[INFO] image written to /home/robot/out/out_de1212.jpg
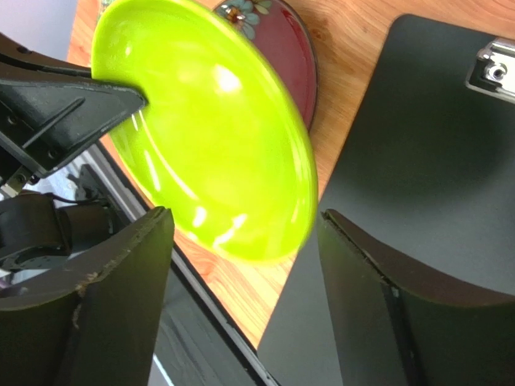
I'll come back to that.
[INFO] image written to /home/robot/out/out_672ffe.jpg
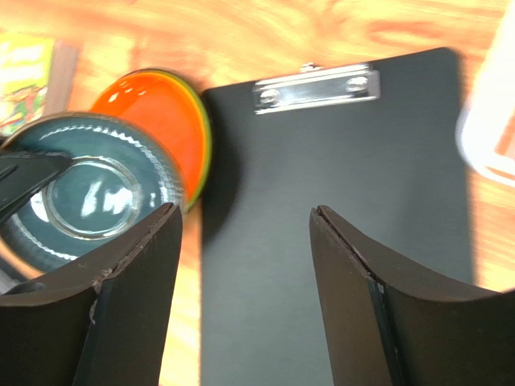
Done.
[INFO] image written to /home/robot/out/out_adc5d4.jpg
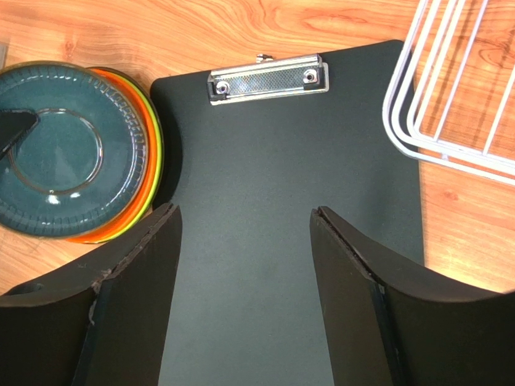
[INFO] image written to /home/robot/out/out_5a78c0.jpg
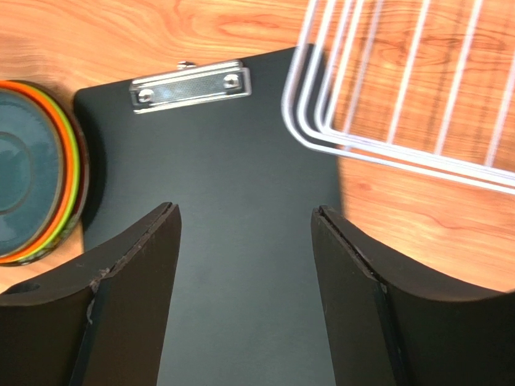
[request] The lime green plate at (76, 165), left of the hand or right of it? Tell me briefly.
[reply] Should be left.
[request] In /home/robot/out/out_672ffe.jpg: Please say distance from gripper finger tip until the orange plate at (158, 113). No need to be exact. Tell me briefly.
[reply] Around 25 cm to the orange plate at (158, 113).
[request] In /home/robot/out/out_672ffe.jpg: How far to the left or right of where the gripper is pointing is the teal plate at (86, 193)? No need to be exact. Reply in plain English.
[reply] 11 cm left to line up with the teal plate at (86, 193).
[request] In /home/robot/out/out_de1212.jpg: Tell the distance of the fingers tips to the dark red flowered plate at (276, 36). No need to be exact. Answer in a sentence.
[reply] It's 19 cm.
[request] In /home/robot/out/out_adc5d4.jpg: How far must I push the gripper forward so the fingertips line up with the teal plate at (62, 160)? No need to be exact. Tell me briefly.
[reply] Around 12 cm to go.
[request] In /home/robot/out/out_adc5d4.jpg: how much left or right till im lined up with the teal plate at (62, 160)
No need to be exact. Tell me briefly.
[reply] About 14 cm left, I think.
